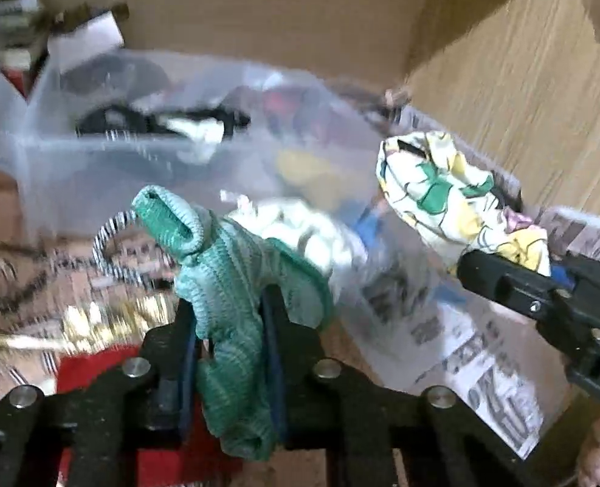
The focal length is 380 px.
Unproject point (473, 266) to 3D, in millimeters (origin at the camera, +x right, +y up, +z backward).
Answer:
(73, -11, -145)

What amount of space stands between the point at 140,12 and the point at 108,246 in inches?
11.23

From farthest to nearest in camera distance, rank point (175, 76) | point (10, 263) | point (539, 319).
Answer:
point (175, 76), point (10, 263), point (539, 319)

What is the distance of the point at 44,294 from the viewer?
17.2cm

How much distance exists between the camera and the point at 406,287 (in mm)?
205

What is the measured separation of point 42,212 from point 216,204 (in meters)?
0.108

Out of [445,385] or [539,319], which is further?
[445,385]

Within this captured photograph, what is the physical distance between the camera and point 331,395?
2.98 inches

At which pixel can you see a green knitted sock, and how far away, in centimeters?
[228, 295], 9.8 centimeters

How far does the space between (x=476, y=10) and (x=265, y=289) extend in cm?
49.5

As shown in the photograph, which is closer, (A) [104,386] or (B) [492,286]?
(A) [104,386]

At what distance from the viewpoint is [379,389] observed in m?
0.080

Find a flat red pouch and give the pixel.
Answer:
(92,375)

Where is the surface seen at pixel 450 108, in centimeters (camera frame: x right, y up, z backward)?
(22.0, 18.1, -47.6)

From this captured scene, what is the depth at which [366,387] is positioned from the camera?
3.02 inches

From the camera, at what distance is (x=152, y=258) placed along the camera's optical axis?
0.712 ft

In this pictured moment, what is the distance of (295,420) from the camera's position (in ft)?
0.230

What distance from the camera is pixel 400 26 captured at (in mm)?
477

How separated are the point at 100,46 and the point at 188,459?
0.336m

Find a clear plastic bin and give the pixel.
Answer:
(111, 169)
